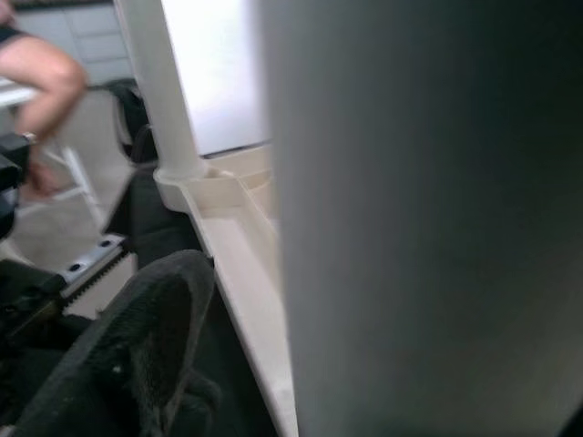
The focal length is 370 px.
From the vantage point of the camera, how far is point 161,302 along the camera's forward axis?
7.2 cm

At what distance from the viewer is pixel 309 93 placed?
0.082 m

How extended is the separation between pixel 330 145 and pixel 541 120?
0.051m

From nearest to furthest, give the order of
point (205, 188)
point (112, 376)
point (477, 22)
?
point (112, 376) → point (477, 22) → point (205, 188)

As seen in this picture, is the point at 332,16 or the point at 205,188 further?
the point at 205,188

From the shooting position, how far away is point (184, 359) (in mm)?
77

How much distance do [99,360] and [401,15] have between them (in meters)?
0.090

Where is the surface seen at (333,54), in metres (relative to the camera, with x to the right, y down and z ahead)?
(0.009, -0.033, 0.076)

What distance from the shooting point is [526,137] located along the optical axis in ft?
0.296

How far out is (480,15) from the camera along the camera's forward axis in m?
0.083

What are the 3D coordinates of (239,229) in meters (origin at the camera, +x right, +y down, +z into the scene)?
(-0.051, 0.016, 0.354)

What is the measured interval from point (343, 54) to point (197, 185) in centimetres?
32.7

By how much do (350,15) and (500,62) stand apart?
39mm

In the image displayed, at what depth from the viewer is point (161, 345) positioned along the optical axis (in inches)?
2.64

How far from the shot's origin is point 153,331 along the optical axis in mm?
66

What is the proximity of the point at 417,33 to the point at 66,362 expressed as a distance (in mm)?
100

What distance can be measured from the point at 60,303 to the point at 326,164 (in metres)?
0.174

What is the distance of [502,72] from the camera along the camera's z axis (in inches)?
3.39

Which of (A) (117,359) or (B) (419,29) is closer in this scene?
(A) (117,359)

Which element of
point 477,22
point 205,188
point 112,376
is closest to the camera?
point 112,376

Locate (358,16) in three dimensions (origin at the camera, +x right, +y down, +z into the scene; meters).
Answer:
(0.013, -0.040, 0.074)

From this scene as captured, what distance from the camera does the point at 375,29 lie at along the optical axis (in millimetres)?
78
